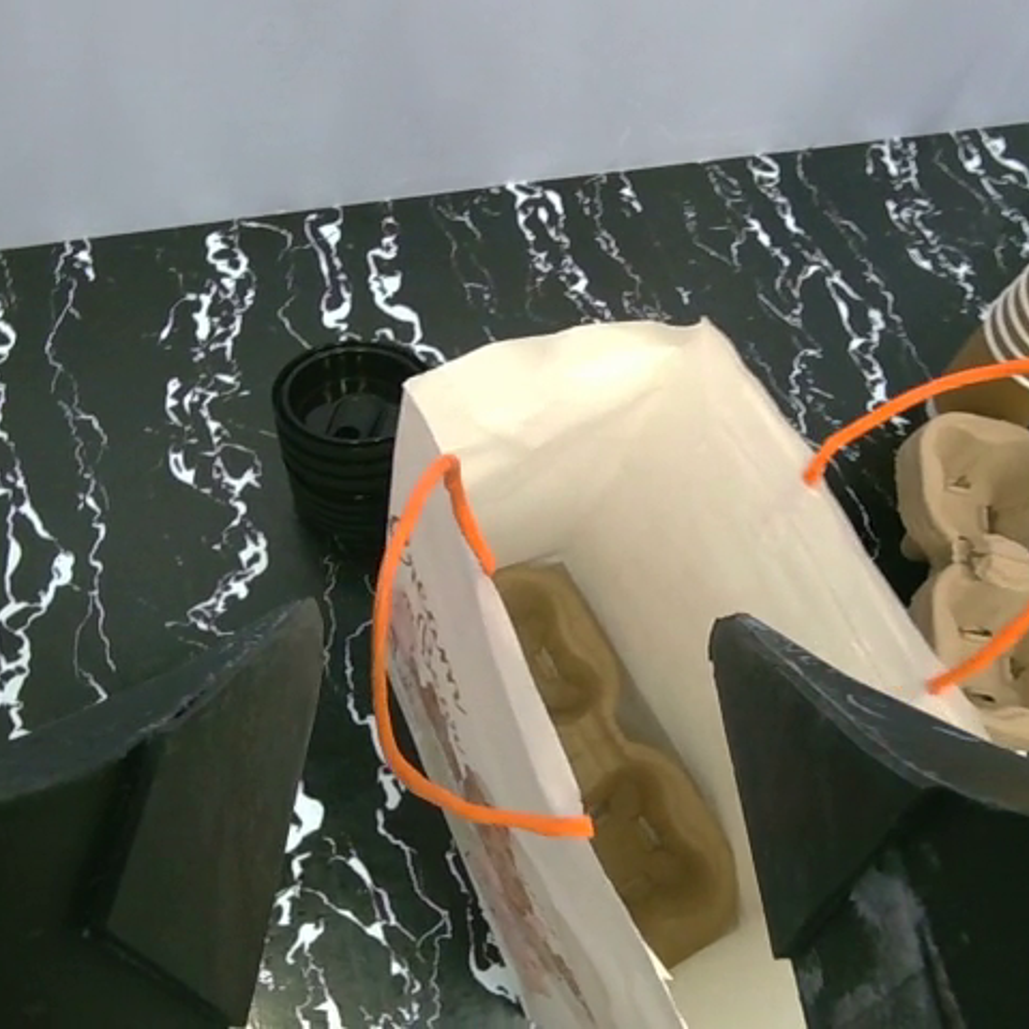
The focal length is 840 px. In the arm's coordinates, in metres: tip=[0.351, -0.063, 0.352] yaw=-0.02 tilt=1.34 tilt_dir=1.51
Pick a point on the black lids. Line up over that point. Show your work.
Black lids: at (348, 419)
Going straight down, the gripper lands at: (457, 773)
Offset right in the image ≈ -0.060 m
Offset up in the image ≈ 0.209 m
Image right, in the arm's axes = (cos(yaw), sin(yaw)) = (cos(-0.02), sin(-0.02)) = (1.000, -0.020)
Image up, in the arm's axes = (-sin(yaw), cos(yaw)) = (0.020, 1.000)
Move = offset right × image right + offset up × image up = -0.060 × (1.000, -0.020) + 0.209 × (0.020, 1.000) = (-0.056, 0.210) m
Goal = tip + move = (0.351, -0.063) + (-0.056, 0.210) = (0.295, 0.147) m
Distance to move = √((-0.056)² + 0.210²) = 0.217 m
Lined up before the move (within 0.02 m)? 0.217 ≥ 0.02, so no
